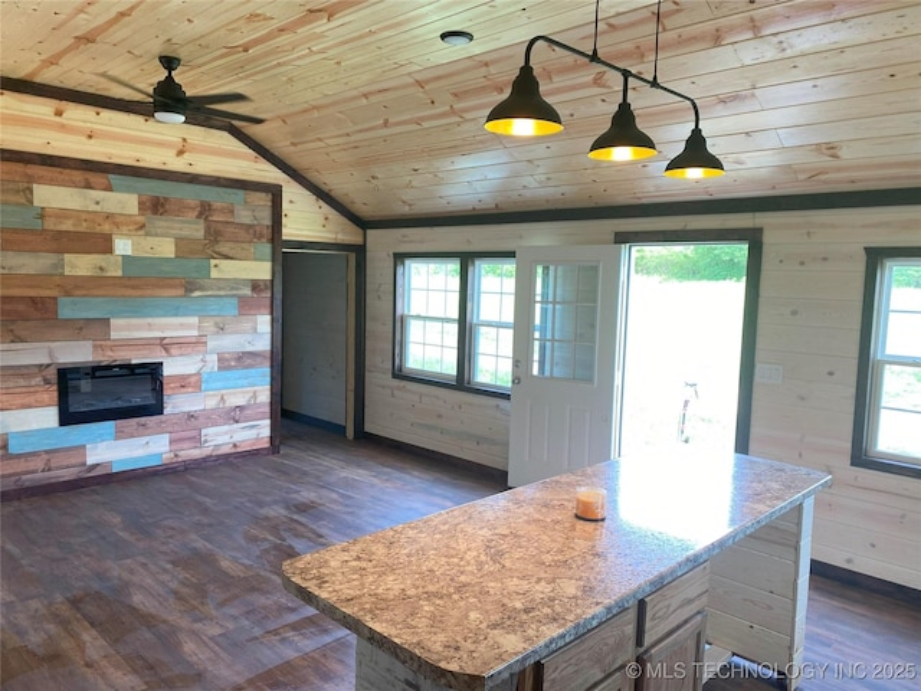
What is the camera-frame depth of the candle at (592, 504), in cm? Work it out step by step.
Opposite edges: (590, 487), (590, 521)
True size parallel to the image plane ≈ 11.3 cm
Size in the image = 521 − 487 = 34 px
Focal length ≈ 660 px
Depth = focal length × true size ÷ size in the image = 660 × 11.3 ÷ 34 = 219.4 cm
